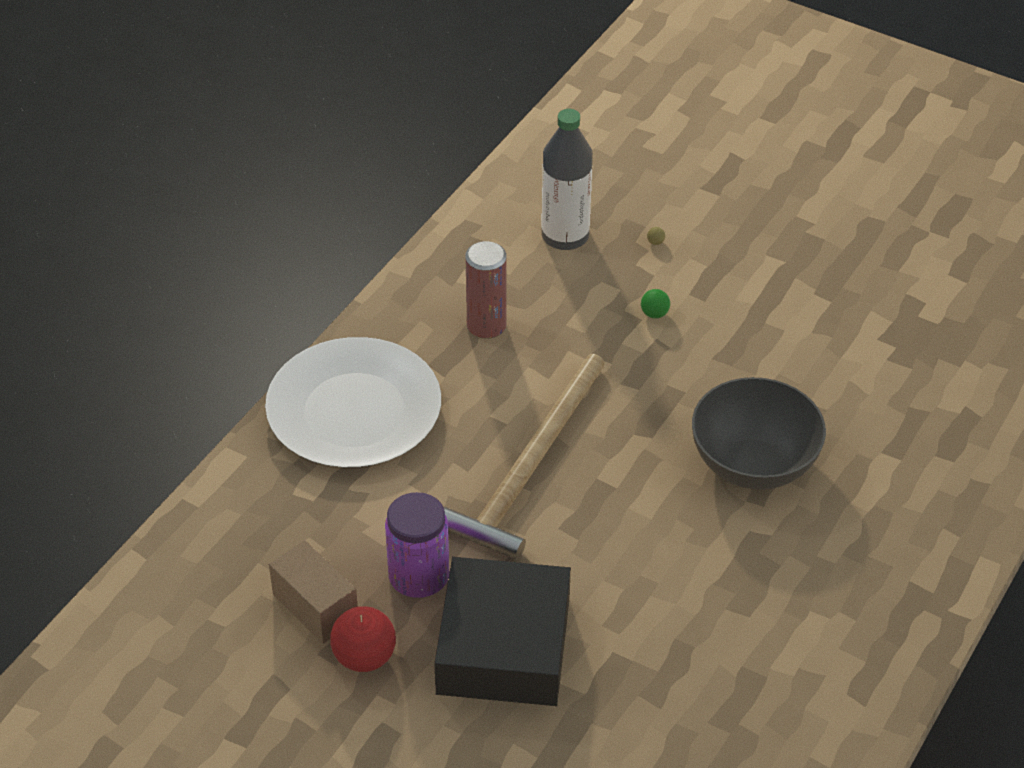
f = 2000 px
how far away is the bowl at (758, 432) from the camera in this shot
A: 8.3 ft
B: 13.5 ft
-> A
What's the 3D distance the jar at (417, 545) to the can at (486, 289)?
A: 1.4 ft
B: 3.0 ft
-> A
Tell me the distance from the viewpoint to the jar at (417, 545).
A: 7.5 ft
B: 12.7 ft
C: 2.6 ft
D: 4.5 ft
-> A
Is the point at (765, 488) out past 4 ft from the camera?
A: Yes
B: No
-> A
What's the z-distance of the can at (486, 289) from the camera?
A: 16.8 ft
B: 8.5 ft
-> B
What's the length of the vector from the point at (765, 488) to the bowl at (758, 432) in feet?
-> 0.4 ft
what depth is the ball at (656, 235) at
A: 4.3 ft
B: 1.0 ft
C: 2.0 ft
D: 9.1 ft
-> D
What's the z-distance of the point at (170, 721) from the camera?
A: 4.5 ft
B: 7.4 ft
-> B
